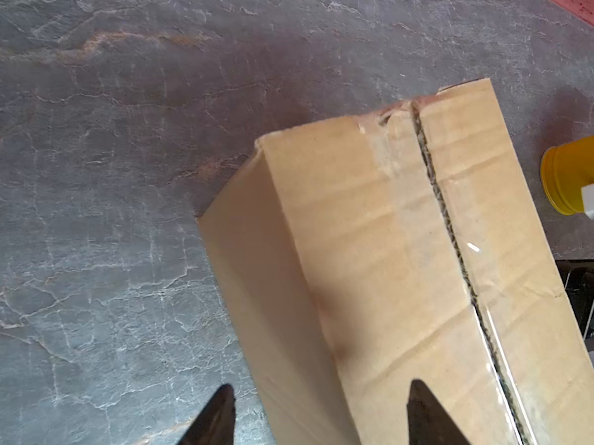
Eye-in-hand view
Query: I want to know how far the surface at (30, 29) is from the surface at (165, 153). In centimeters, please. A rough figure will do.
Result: approximately 11 cm
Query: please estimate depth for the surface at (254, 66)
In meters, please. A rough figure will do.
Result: approximately 0.29 m
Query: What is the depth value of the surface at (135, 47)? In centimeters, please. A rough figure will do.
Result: approximately 26 cm
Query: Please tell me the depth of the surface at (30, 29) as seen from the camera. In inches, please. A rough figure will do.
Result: approximately 9 in
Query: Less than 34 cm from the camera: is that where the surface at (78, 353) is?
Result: yep
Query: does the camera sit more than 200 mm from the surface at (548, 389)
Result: nope
